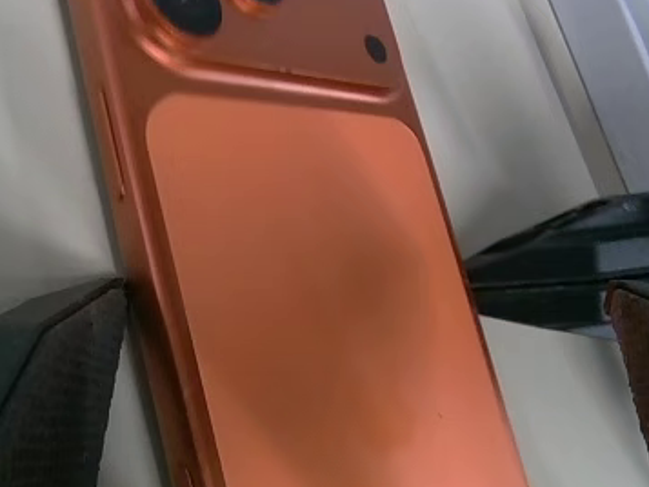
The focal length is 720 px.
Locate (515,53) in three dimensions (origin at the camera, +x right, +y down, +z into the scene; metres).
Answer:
(0.056, -0.056, 0.209)

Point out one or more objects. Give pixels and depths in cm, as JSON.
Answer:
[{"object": "slim orange phone", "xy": [302, 295], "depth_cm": 10.9}]

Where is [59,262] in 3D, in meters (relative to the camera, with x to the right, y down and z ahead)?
(-0.036, 0.003, 0.096)

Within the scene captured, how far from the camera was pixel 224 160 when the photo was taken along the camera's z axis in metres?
0.106

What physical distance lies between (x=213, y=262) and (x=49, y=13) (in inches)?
1.84

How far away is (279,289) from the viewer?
0.348ft

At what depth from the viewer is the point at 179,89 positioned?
0.343 ft

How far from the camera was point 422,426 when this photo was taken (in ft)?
0.390

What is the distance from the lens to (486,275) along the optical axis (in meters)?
0.149

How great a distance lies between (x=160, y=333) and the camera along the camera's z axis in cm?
9.4

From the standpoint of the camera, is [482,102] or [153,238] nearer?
[153,238]

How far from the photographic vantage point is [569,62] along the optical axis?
0.234 meters

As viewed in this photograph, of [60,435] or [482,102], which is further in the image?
[482,102]

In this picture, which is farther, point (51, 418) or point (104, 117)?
point (104, 117)

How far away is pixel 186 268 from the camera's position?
9.6 centimetres

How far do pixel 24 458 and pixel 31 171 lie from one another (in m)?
0.045
